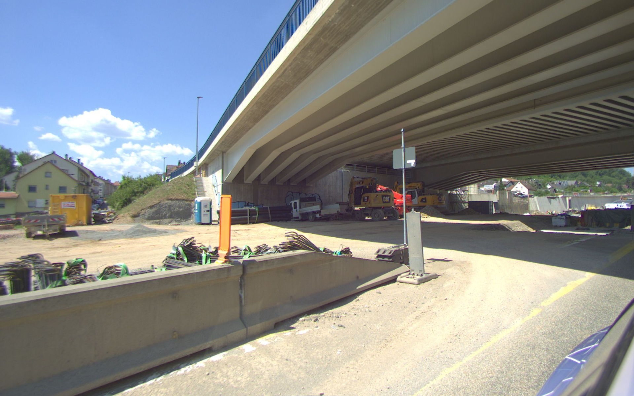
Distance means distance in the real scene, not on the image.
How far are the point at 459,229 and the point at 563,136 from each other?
62.4ft

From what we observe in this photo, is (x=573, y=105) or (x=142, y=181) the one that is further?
(x=142, y=181)

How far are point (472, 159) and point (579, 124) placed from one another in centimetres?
1743

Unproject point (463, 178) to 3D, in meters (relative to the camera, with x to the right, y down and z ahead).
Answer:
(22.91, -2.32, 49.97)

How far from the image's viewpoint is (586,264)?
716 centimetres

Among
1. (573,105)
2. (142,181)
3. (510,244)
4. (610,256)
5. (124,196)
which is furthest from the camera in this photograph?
(142,181)

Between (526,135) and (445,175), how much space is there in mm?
17970

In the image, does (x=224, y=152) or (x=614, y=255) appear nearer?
(x=614, y=255)

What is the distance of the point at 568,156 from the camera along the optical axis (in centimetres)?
3266

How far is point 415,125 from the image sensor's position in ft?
62.9

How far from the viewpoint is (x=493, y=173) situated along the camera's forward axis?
4731 centimetres

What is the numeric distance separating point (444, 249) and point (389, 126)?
995cm

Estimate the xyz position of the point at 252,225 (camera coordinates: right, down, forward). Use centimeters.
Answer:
(-431, 216, 2334)

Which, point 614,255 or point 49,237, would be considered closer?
point 614,255

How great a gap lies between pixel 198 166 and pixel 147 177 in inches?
1363

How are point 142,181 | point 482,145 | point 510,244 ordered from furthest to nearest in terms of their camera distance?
point 142,181, point 482,145, point 510,244

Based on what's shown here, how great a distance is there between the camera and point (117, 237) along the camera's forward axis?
57.3ft

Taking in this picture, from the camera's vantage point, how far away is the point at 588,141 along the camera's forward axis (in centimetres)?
3074

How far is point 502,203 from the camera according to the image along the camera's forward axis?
223 feet

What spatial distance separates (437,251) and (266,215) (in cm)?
1978

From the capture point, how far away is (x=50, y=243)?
15.2 m

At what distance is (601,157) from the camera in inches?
1240

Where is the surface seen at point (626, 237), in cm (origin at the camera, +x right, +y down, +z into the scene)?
(1133, 152, 1183)
